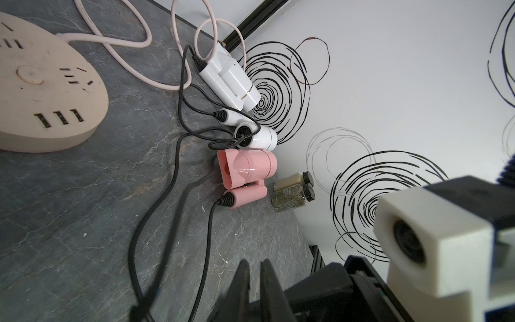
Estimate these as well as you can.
Operator: Which way should the end effector shift to line up with the pink blow dryer, left or right?
Robot: Left
Operator: Horizontal and vertical move so the jaws point at the round beige socket hub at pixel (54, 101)? A rough figure will do.
Robot: Left 18 cm; up 6 cm
Operator: What is the projected distance from the fingertips to the pink blow dryer along the approach direction? A rough figure will do.
Robot: 24 cm
